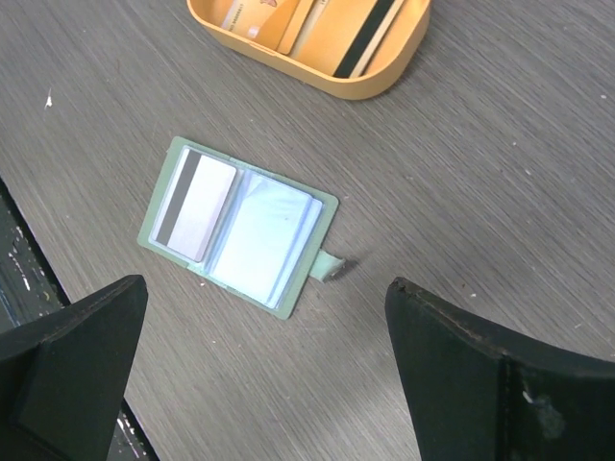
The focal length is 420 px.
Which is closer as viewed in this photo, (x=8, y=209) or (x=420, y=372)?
(x=420, y=372)

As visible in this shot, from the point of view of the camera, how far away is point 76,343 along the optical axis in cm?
9.2

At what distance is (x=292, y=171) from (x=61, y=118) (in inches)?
10.45

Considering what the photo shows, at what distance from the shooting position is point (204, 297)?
350 millimetres

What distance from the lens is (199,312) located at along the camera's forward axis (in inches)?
13.79

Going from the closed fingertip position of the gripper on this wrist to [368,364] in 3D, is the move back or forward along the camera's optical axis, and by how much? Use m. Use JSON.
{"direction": "forward", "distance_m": 0.161}

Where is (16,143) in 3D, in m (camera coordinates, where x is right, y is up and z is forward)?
(-0.319, 0.096, 0.427)

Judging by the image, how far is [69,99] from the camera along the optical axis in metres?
0.412

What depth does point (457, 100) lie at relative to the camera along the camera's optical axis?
0.309 metres

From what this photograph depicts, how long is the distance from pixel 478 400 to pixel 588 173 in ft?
0.838

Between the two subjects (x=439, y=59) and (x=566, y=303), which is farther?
(x=439, y=59)

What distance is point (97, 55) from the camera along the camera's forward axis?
0.406 m

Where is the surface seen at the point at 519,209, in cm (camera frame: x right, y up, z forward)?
(14.2, 1.4, 29.3)

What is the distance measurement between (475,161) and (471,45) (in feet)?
0.280

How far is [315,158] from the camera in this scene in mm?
334

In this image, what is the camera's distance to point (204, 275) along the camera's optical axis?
0.345 meters

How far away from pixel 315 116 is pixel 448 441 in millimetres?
277

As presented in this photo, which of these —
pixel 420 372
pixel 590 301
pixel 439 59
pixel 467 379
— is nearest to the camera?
pixel 467 379

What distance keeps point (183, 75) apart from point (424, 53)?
0.210m

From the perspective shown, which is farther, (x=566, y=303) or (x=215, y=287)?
(x=215, y=287)

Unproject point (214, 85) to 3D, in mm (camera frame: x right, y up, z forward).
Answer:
(-83, 129, 365)

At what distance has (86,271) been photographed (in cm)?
38.6

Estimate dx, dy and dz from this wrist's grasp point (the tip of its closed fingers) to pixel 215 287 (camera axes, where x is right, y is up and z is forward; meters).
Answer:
(-0.062, -0.029, 0.200)

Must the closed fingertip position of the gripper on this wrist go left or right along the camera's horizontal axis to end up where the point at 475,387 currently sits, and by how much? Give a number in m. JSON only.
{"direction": "right", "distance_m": 0.051}

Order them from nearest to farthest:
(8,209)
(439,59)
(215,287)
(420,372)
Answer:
(420,372), (439,59), (215,287), (8,209)

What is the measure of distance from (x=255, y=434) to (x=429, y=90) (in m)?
0.297

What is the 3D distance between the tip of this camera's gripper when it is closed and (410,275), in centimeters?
18.3
